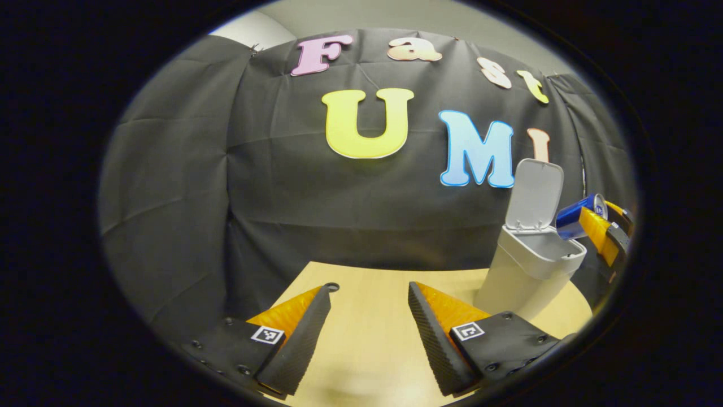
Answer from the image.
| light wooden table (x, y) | (x=367, y=339) |
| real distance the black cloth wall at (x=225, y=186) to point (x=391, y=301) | 88.1 centimeters |
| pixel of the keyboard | not in the image |
